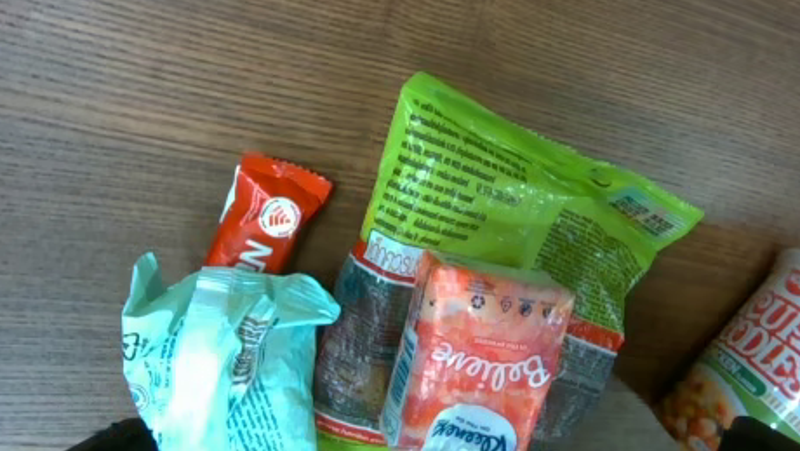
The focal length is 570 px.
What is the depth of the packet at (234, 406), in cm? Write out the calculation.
Physical size ≈ 6.0 cm
Opposite edges: (135, 404), (311, 409)
Size in pixels = √((311 − 135)² + (409 − 404)²) = 176 px
Depth = focal length × physical size / size in pixels = 570 × 6.0 / 176 = 19.4 cm
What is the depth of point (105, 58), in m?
0.190
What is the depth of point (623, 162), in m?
0.259
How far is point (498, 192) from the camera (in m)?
0.207
